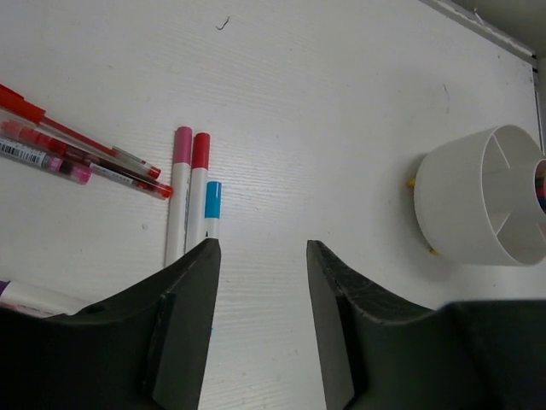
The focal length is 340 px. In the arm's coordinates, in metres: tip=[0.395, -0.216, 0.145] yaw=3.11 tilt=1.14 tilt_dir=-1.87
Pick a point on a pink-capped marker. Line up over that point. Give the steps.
Pink-capped marker: at (177, 224)
Going straight down, the gripper lands at: (187, 257)
Gap right in the image ≈ -0.011 m
Gap up in the image ≈ 0.025 m
Image right, in the arm's axes = (cos(yaw), sin(yaw)) = (cos(3.11), sin(3.11)) = (-1.000, 0.032)
Image up, in the arm's axes = (-sin(yaw), cos(yaw)) = (-0.032, -1.000)
Move = gap right · image right + gap up · image up = -0.011 · (-1.000, 0.032) + 0.025 · (-0.032, -1.000) = (0.010, -0.025) m
Target = tip + move = (0.395, -0.216) + (0.010, -0.025) = (0.405, -0.241) m
Length of the move = √(0.010² + (-0.025)²) = 0.027 m
Lined up already (within 0.02 m)? 0.027 ≥ 0.02, so no
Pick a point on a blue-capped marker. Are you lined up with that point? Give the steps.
Blue-capped marker: at (213, 202)
Going straight down, the gripper lands at: (187, 257)
Gap right in the image ≈ 0.018 m
Gap up in the image ≈ 0.044 m
Image right, in the arm's axes = (cos(yaw), sin(yaw)) = (cos(3.11), sin(3.11)) = (-1.000, 0.032)
Image up, in the arm's axes = (-sin(yaw), cos(yaw)) = (-0.032, -1.000)
Move = gap right · image right + gap up · image up = 0.018 · (-1.000, 0.032) + 0.044 · (-0.032, -1.000) = (-0.019, -0.043) m
Target = tip + move = (0.395, -0.216) + (-0.019, -0.043) = (0.376, -0.259) m
Length of the move = √((-0.019)² + (-0.043)²) = 0.047 m
Lined up (within 0.02 m)? 0.047 ≥ 0.02, so no
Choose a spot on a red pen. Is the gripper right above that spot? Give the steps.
Red pen: at (14, 102)
Going straight down, the gripper lands at: (187, 257)
Gap right in the image ≈ -0.119 m
Gap up in the image ≈ 0.097 m
Image right, in the arm's axes = (cos(yaw), sin(yaw)) = (cos(3.11), sin(3.11)) = (-1.000, 0.032)
Image up, in the arm's axes = (-sin(yaw), cos(yaw)) = (-0.032, -1.000)
Move = gap right · image right + gap up · image up = -0.119 · (-1.000, 0.032) + 0.097 · (-0.032, -1.000) = (0.116, -0.101) m
Target = tip + move = (0.395, -0.216) + (0.116, -0.101) = (0.511, -0.317) m
Length of the move = √(0.116² + (-0.101)²) = 0.154 m
Lined up (within 0.02 m)? 0.154 ≥ 0.02, so no
